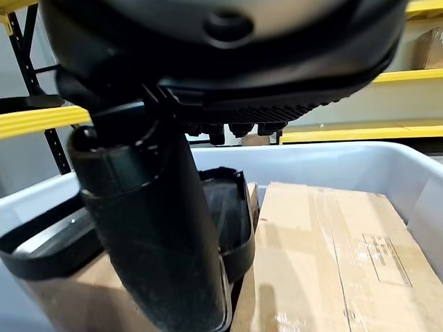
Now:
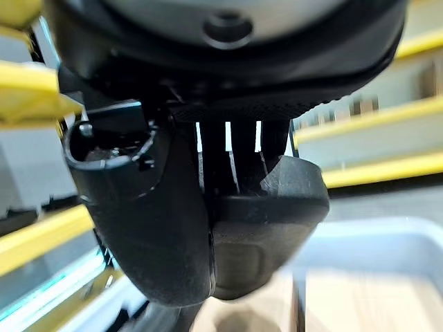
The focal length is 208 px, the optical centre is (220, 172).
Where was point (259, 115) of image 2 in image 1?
on the gripper
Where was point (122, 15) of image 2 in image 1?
on the gripper
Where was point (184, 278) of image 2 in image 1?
on the gripper
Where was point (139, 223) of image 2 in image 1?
on the gripper
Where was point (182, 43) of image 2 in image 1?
on the gripper
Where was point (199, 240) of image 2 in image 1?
on the gripper
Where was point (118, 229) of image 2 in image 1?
on the gripper
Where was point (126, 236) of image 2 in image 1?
on the gripper
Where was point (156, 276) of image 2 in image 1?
on the gripper
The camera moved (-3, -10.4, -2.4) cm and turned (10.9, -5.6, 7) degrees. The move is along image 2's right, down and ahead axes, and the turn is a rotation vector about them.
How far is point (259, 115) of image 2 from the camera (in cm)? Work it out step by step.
In image 1: it moves with the camera, so can't triangulate
Depth ~ 7.4 cm
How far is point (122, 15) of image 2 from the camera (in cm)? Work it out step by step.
In image 1: it moves with the camera, so can't triangulate
Depth ~ 4.4 cm
